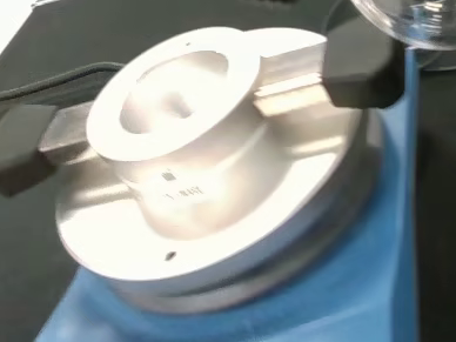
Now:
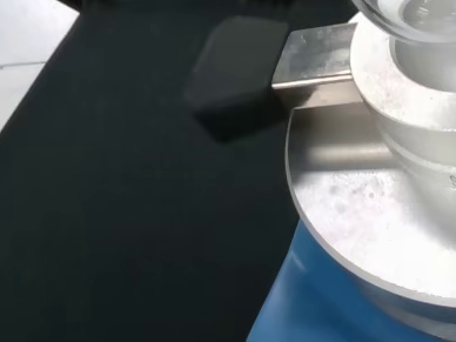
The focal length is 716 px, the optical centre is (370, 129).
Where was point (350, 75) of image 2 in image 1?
[93, 135]
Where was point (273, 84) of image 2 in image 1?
[40, 148]
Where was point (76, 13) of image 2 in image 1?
out of view
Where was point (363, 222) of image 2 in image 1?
[102, 237]
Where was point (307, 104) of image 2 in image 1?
[67, 161]
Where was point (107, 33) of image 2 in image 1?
out of view
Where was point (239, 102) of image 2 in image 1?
[13, 164]
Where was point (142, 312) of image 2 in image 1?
out of view
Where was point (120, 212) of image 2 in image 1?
out of view
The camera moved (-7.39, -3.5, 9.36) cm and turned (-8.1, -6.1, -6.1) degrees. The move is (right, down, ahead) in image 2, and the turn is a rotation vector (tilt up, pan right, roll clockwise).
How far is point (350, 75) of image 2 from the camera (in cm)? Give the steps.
Same point in image 1: (93, 135)
Lens distortion: small
Corrected for the turn = (93, 135) rotated by (8.1, 6.1, 6.1) degrees = (181, 10)
Parallax in x = 181 - 350 = -169 px
Pixels from centre = 181 - 370 = -189 px
Depth = (focal length * move right - pixels from centre * move ahead) / parallax = (716 * (-7.39) - (-189) * 9.36) / (-169) = (-5291.24 - (-1769.04)) / (-169) = -3522.2 / (-169) = 20.8 cm
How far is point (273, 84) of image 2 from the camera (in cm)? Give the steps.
Same point in image 1: (40, 148)
Lens distortion: small
Corrected for the turn = (40, 148) rotated by (8.1, 6.1, 6.1) degrees = (131, 18)
Parallax in x = 131 - 273 = -142 px
Pixels from centre = 131 - 370 = -239 px
Depth = (focal length * move right - pixels from centre * move ahead) / parallax = (716 * (-7.39) - (-239) * 9.36) / (-142) = (-5291.24 - (-2237.04)) / (-142) = -3054.2 / (-142) = 21.5 cm
